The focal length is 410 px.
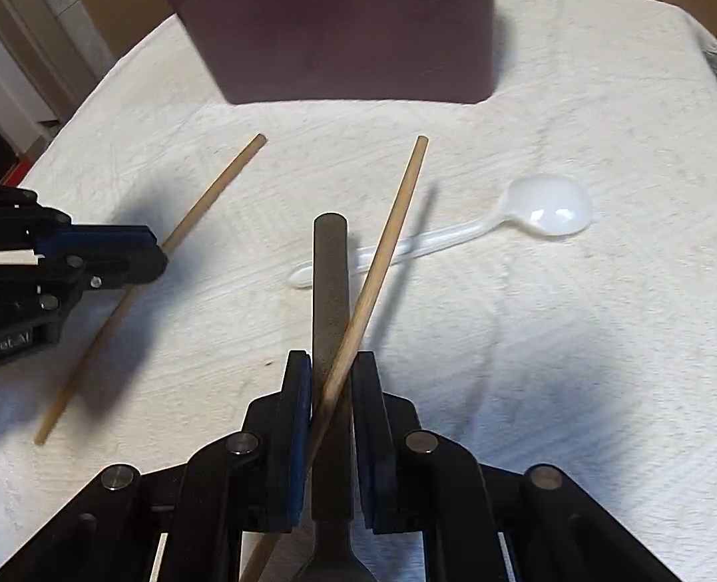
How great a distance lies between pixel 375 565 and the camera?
106 mm

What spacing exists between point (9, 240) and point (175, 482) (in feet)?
0.434

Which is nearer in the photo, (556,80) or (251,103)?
(556,80)

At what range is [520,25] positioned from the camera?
0.745ft

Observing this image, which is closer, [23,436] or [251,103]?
[23,436]

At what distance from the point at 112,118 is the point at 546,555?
1.266 feet

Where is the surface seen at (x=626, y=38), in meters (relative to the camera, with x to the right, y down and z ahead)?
(0.193, -0.170, 0.202)

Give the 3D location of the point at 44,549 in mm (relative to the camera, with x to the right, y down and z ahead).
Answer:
(-51, 46, 44)

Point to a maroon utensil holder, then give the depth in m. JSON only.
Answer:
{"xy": [347, 18], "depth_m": 0.167}

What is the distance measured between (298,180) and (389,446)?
0.144 metres

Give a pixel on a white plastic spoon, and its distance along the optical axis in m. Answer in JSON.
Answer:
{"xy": [533, 211], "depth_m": 0.154}

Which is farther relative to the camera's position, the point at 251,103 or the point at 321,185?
the point at 251,103

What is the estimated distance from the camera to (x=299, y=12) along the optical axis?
170mm

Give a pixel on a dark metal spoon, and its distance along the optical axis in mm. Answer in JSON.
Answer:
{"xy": [329, 271], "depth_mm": 145}

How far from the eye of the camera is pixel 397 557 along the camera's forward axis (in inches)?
4.18

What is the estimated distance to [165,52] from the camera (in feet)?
1.077

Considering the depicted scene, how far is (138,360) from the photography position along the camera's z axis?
6.34 inches

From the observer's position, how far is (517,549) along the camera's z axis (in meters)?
0.062

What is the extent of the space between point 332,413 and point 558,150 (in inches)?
5.91

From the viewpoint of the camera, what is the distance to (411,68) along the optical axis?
186 millimetres
